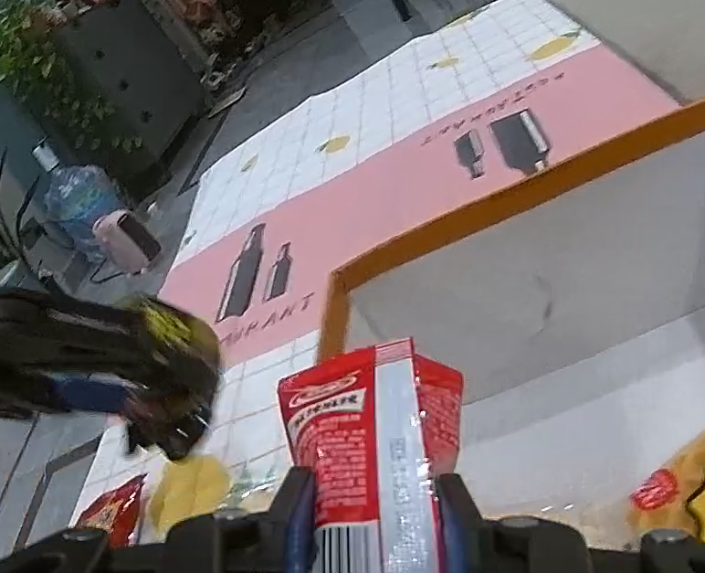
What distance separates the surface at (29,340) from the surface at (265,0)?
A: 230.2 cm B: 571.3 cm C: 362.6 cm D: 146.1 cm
B
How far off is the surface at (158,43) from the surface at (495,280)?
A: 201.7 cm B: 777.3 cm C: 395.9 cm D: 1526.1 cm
C
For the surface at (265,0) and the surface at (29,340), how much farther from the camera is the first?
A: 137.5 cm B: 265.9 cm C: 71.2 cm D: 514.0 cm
D
